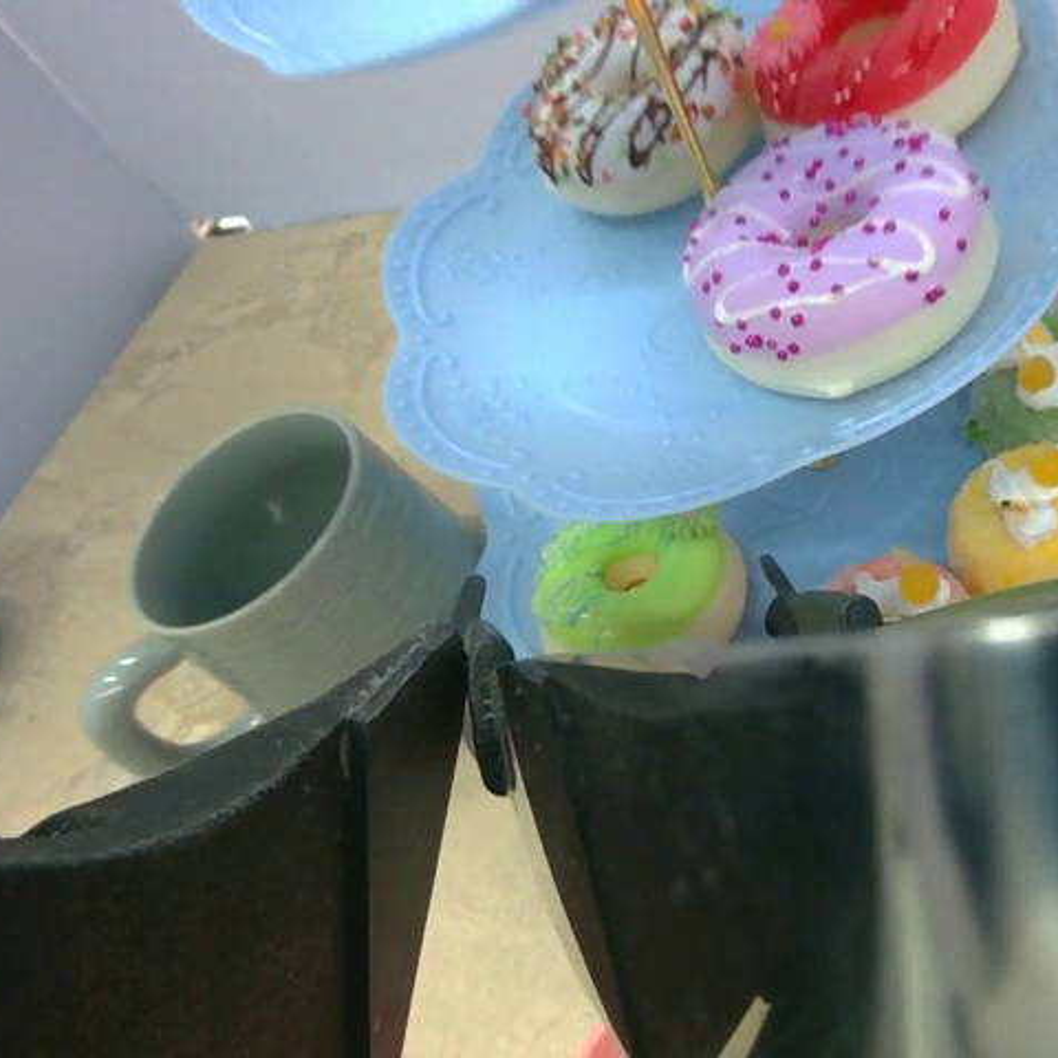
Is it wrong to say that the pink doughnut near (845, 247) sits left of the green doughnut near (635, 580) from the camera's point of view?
yes
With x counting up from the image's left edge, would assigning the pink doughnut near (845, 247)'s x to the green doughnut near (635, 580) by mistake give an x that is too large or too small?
too large
